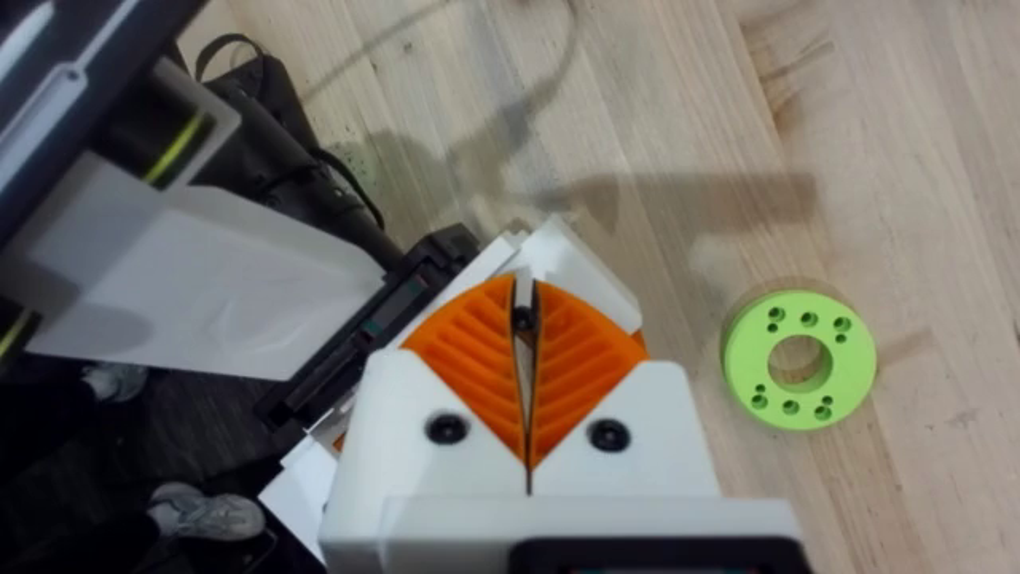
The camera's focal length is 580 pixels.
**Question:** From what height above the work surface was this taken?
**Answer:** 39.7 cm.

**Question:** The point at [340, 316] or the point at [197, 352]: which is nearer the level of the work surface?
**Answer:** The point at [340, 316].

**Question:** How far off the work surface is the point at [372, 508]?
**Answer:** 32.6 cm.

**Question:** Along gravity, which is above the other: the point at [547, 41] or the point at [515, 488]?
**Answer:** The point at [515, 488].

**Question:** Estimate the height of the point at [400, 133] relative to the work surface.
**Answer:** 0.0 cm.

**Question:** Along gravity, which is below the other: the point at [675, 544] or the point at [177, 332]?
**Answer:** The point at [177, 332].

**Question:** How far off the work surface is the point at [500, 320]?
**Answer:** 27.6 cm.

